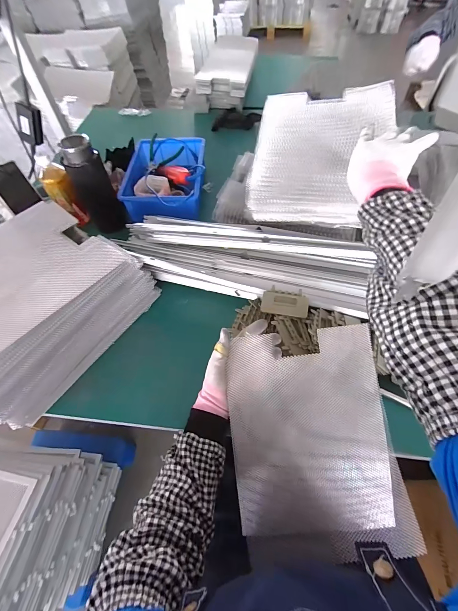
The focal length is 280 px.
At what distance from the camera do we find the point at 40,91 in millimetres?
698

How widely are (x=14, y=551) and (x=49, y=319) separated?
0.373 m

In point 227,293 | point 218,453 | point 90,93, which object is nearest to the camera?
point 218,453

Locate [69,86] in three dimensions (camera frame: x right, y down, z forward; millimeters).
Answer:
(-703, -960, 1220)

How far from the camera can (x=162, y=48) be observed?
2039 millimetres

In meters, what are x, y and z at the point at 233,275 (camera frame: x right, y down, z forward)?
(0.009, -0.061, 0.564)

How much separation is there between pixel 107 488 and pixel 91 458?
0.137 meters

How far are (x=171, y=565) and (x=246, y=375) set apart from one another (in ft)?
0.813

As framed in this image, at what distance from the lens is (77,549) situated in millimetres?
651

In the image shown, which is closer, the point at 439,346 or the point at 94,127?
the point at 439,346

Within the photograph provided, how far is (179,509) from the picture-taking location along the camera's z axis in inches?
14.10

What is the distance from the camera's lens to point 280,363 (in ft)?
1.512

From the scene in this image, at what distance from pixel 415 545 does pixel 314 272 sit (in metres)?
0.431

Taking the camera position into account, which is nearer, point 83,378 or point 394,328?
point 394,328

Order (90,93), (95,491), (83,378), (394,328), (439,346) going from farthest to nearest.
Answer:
1. (90,93)
2. (95,491)
3. (83,378)
4. (394,328)
5. (439,346)

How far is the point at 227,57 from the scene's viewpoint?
1144 millimetres

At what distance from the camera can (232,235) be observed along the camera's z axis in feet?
1.984

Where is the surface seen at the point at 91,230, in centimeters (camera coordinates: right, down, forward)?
(-37.4, -20.5, 75.6)

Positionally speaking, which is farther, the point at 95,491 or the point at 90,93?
the point at 90,93

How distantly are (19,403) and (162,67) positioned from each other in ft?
8.388

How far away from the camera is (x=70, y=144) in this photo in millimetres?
573

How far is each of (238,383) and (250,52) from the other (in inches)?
53.54

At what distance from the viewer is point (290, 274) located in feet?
1.847
